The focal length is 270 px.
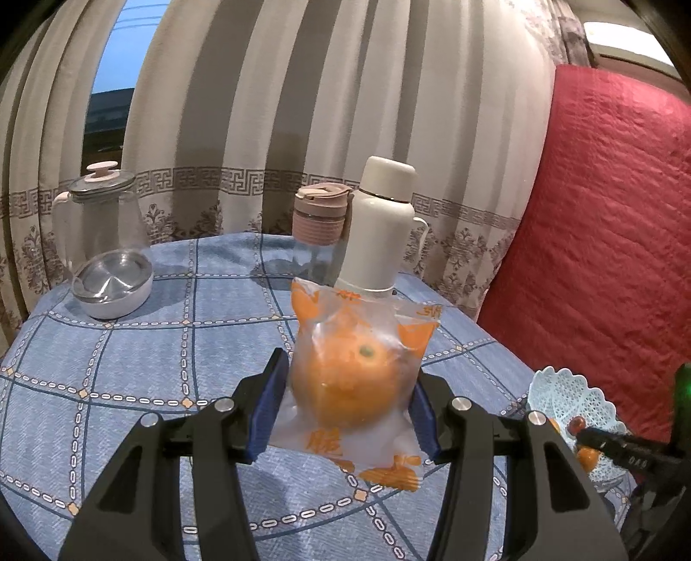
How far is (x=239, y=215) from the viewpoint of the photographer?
0.470 metres

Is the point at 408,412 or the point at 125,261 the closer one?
the point at 408,412

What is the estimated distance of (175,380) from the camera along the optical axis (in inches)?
9.04

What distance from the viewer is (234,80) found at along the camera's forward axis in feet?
1.259

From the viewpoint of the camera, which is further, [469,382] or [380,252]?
[380,252]

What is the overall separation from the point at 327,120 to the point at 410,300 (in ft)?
1.347

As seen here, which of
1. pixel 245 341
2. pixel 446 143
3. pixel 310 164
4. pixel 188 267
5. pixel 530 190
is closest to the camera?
pixel 245 341

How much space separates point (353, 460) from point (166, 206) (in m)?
0.567

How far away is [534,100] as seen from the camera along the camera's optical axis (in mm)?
698

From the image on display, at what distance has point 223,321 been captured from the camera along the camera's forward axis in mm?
335

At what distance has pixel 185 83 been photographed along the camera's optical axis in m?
0.338

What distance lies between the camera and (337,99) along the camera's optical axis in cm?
46.6

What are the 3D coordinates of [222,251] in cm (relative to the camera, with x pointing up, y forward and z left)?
(6.2, 46.3, 22.4)

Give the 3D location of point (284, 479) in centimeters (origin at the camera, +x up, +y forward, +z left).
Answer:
(-16.3, 17.5, 4.8)

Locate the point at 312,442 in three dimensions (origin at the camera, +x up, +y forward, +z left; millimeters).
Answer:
(-59, 86, 11)

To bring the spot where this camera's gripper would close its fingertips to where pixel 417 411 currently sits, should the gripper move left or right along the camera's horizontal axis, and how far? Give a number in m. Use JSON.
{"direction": "right", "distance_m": 0.027}

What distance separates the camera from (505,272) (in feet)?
3.526

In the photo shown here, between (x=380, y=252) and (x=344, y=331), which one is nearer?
(x=344, y=331)

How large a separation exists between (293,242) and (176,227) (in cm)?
26.7

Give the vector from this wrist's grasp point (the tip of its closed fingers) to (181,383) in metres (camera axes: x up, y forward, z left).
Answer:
(-0.070, 0.099, 0.169)

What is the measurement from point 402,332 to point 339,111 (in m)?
0.549

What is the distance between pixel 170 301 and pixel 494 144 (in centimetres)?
101.2

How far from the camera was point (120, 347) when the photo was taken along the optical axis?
0.770 feet

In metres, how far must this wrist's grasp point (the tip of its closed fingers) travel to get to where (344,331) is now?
0.042

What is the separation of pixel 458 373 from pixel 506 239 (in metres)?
0.927

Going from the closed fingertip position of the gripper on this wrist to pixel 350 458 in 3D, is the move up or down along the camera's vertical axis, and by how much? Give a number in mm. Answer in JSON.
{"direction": "down", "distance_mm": 32}

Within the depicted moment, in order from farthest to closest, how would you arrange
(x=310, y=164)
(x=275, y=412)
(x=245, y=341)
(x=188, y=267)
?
(x=310, y=164), (x=188, y=267), (x=245, y=341), (x=275, y=412)
